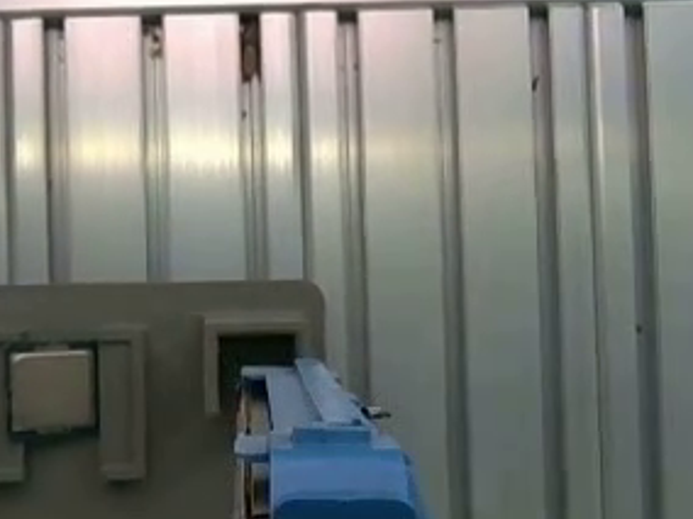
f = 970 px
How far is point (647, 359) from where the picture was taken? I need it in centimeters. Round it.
approx. 42 centimeters

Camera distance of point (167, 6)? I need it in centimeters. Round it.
approx. 39 centimeters

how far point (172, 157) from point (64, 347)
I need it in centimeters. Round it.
approx. 9 centimeters

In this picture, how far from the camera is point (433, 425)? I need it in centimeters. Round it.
approx. 40 centimeters

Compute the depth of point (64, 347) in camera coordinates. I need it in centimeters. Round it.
approx. 37 centimeters

